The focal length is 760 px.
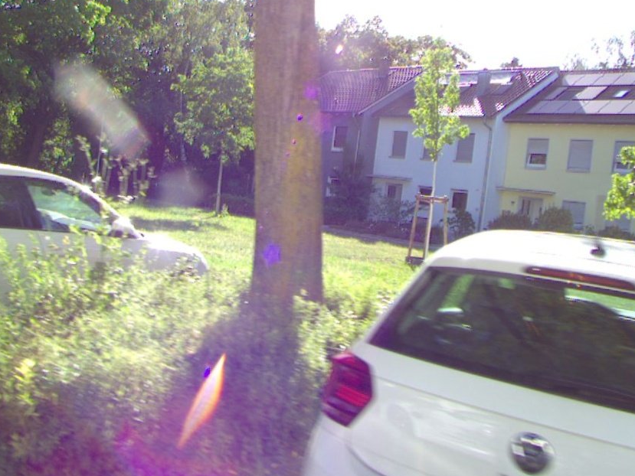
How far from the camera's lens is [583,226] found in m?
35.2

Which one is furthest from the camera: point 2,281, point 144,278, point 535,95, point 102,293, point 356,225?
point 535,95

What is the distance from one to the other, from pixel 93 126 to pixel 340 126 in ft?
50.0

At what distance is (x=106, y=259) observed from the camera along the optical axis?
190 inches

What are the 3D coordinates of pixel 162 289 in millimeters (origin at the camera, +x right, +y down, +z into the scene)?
(-1133, 359, 5446)

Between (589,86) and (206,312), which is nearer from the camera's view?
(206,312)

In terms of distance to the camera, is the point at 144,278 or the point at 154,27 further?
the point at 154,27

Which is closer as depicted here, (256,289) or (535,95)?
(256,289)

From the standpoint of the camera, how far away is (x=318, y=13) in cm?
538

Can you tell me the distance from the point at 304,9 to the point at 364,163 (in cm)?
3634

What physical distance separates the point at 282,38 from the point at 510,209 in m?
34.0

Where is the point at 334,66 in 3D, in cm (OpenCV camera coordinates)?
(115, -1200, 5445)

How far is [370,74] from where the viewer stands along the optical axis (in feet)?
155

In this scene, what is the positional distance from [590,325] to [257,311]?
2.68 metres

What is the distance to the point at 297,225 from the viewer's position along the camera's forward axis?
17.3ft

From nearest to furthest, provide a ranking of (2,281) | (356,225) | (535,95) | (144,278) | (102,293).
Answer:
1. (102,293)
2. (2,281)
3. (144,278)
4. (356,225)
5. (535,95)

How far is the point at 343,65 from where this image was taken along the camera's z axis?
190 ft

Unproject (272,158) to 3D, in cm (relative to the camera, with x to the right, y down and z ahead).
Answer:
(-32, -54, 526)

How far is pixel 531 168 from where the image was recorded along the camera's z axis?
3715 centimetres

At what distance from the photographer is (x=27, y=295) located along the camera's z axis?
5.01 meters

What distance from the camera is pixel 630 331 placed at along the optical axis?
8.18ft

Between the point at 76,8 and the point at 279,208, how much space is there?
96.2ft

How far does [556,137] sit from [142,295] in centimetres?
3386
